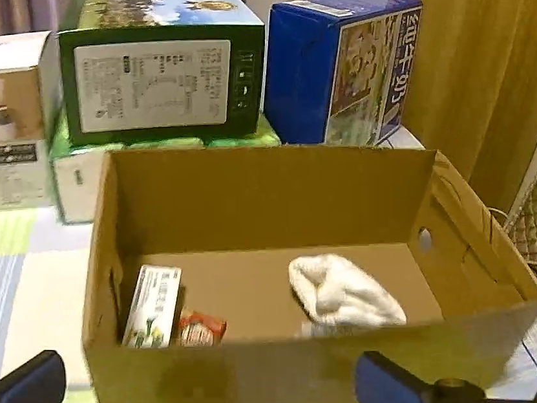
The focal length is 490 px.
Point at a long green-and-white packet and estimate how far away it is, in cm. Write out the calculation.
Position in the image: (152, 306)
Opposite edges: (131, 302), (176, 313)
Apparent span = sqrt((176 - 131)^2 + (313 - 302)^2) = 46 px
Actual span: about 4.0 cm
Depth = focal length * actual span / apparent span = 490 * 4.0 / 46 = 42.6 cm
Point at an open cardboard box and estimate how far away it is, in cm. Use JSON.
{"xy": [289, 385], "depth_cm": 32.5}
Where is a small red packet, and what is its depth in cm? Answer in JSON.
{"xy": [202, 328], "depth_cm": 43.8}
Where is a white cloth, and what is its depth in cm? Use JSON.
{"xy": [344, 292], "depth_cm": 43.4}
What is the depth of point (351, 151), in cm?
47.1
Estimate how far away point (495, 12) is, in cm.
66.7
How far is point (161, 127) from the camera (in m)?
0.512
